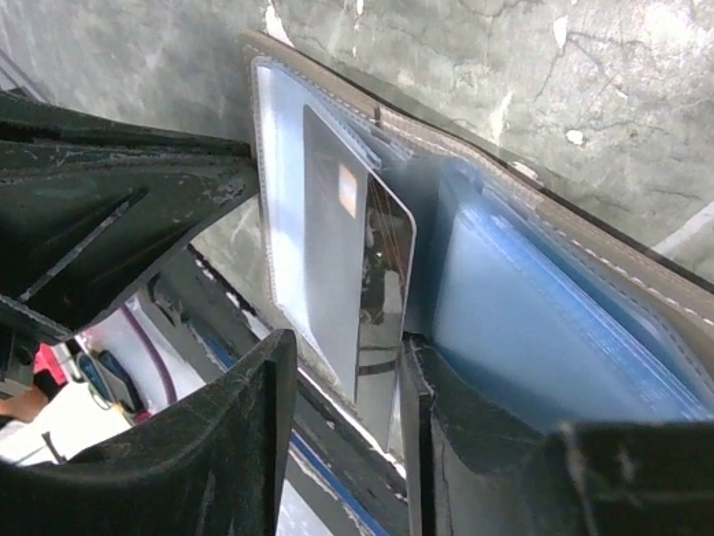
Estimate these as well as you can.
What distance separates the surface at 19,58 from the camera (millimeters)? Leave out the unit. 404
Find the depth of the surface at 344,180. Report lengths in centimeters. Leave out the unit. 14.2
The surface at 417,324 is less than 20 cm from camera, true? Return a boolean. True
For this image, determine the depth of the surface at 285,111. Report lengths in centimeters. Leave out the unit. 15.7
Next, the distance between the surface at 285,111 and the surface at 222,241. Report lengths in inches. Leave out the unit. 4.5
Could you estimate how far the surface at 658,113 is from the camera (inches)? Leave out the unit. 3.5
